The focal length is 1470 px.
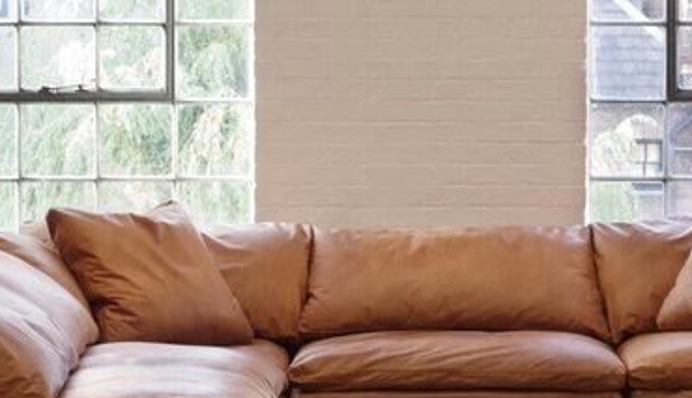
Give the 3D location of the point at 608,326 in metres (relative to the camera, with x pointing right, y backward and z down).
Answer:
(1.04, -5.79, 0.50)

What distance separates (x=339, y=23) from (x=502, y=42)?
0.72 m

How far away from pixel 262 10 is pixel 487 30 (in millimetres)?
984

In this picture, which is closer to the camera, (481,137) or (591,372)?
(591,372)

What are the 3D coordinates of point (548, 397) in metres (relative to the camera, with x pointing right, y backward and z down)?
(0.72, -5.20, 0.71)

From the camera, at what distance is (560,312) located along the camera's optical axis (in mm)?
5736

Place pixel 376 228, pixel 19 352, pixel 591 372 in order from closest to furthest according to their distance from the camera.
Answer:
1. pixel 19 352
2. pixel 591 372
3. pixel 376 228

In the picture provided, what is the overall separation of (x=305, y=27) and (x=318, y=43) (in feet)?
0.30

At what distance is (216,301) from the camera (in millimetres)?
5529

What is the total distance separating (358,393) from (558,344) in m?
0.75

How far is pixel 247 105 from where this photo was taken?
21.8ft

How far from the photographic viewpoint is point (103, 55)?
22.0 feet

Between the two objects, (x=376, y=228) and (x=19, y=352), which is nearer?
(x=19, y=352)

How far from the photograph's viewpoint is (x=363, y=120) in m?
6.46

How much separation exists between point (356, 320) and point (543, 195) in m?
1.17

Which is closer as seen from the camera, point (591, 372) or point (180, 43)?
point (591, 372)

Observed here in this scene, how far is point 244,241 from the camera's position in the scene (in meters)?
5.98

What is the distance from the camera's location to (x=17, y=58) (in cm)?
671

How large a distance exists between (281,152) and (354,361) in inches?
58.1

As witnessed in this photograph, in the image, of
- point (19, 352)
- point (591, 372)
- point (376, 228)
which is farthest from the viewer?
point (376, 228)

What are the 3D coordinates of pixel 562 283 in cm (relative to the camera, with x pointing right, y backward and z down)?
(86, -580, 33)

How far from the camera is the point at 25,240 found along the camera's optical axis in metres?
5.25

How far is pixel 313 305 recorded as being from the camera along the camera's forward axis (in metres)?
5.81
